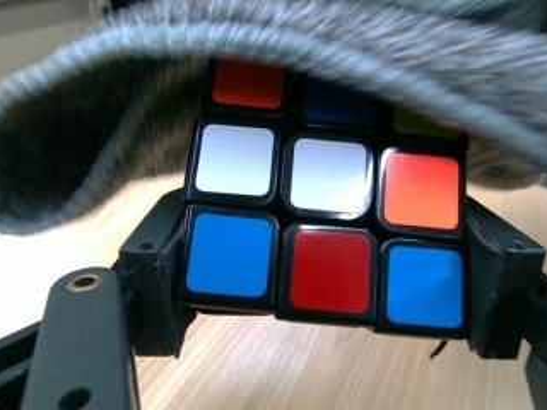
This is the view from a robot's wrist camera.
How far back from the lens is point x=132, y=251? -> Its depth is about 7.3 cm.
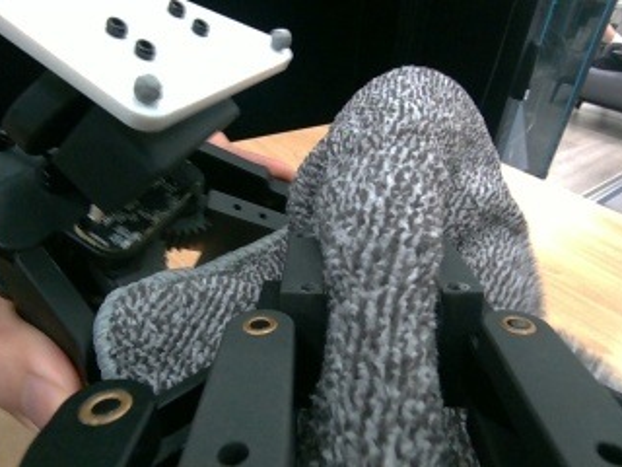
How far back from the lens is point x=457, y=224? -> Its depth is about 10.2 cm.
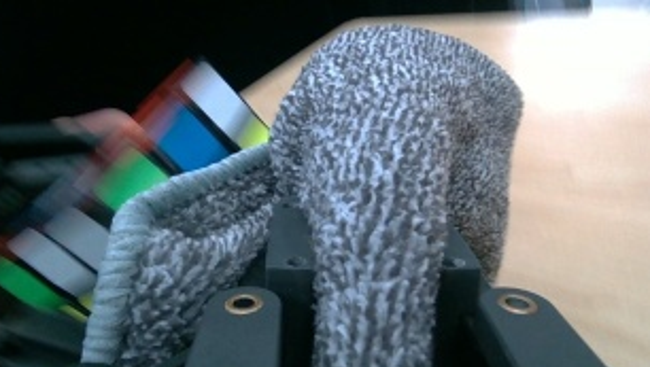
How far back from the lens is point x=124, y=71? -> Its depth is about 101.1 cm.
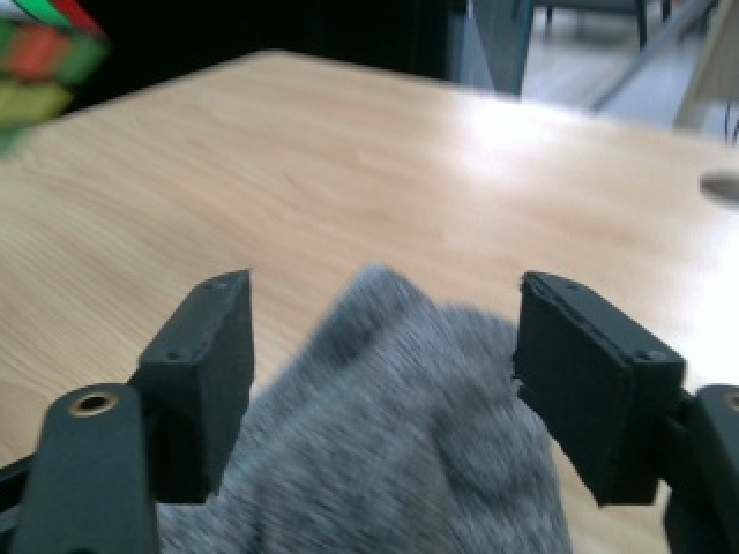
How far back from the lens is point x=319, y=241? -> Its depth is about 31.1 cm.
